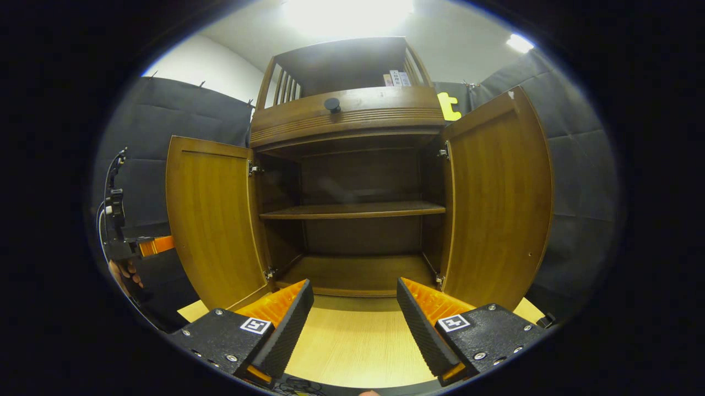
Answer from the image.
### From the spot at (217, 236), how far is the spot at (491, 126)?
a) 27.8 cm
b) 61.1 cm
b

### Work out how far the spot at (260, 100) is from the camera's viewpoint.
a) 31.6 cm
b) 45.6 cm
b

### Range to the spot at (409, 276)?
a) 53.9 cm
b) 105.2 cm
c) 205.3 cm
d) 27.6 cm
a

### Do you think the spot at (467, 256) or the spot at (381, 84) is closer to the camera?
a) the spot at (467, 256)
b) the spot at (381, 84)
a

